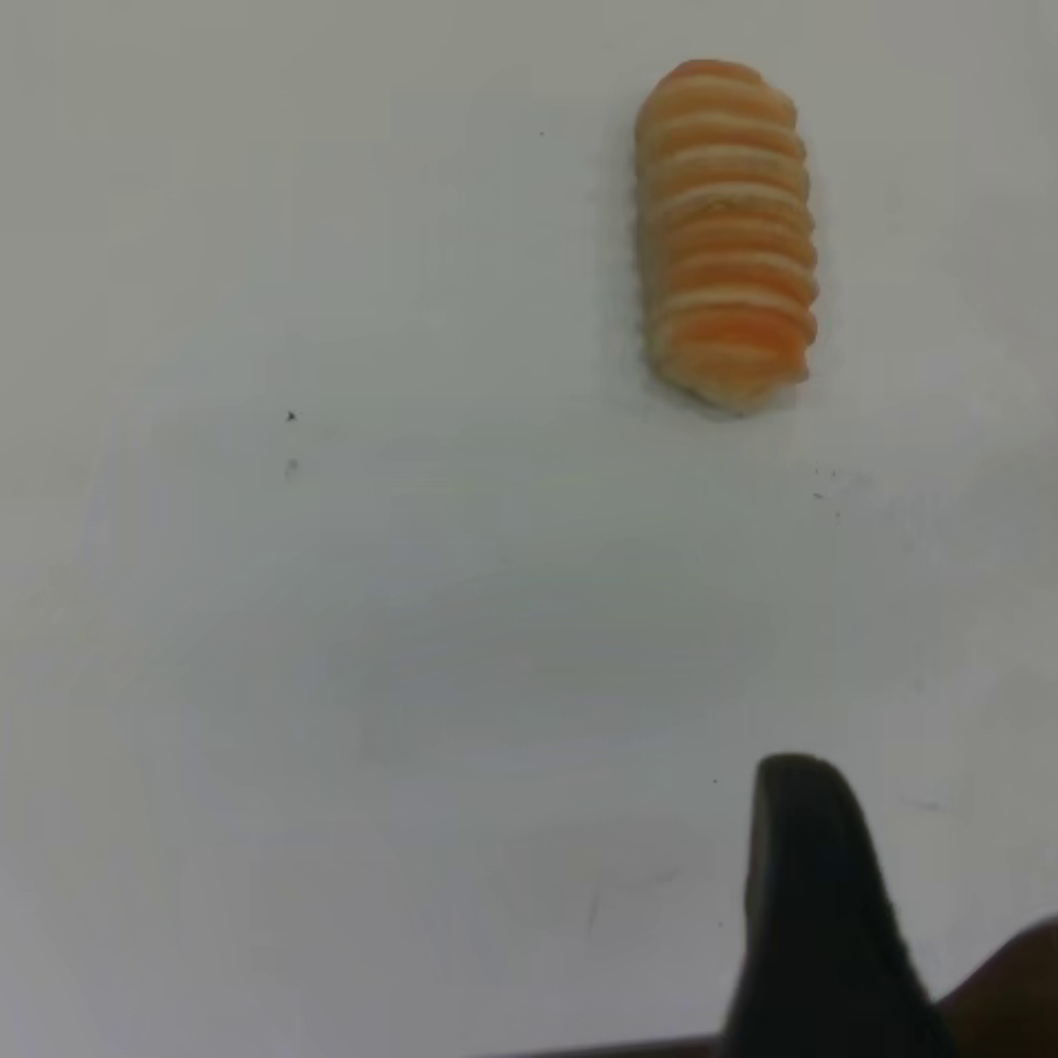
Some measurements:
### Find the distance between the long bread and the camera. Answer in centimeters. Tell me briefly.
That's 47.4 cm.

